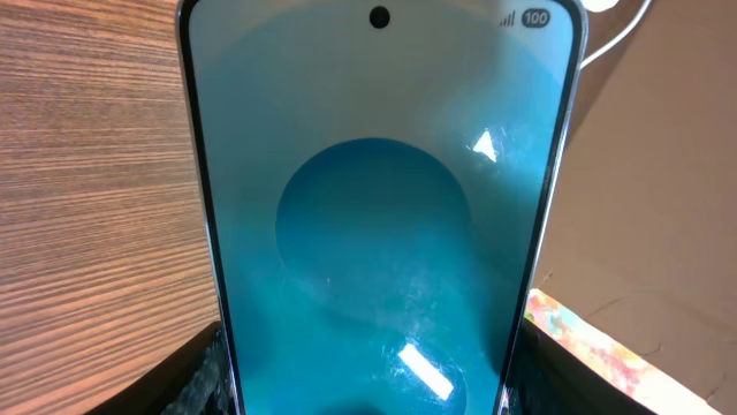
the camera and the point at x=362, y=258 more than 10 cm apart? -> no
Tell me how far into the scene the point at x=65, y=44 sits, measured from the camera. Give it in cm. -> 14.3 cm
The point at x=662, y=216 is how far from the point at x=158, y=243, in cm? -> 78.9 cm
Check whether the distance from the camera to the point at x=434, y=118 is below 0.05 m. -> no
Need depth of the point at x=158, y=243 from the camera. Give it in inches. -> 8.7 in
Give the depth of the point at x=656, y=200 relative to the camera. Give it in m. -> 0.666 m
